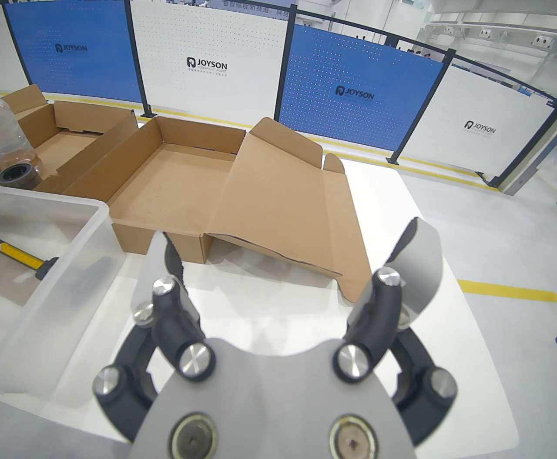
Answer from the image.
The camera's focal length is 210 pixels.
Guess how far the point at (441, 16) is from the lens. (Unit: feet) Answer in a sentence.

From where the picture was taken, the point at (441, 16) is about 7.2 ft away.

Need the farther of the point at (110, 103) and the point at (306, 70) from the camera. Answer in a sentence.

Of the two, the point at (110, 103) and the point at (306, 70), the farther is the point at (110, 103).

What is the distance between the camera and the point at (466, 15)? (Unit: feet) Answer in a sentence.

The scene depth at the point at (466, 15) is 6.9 ft.

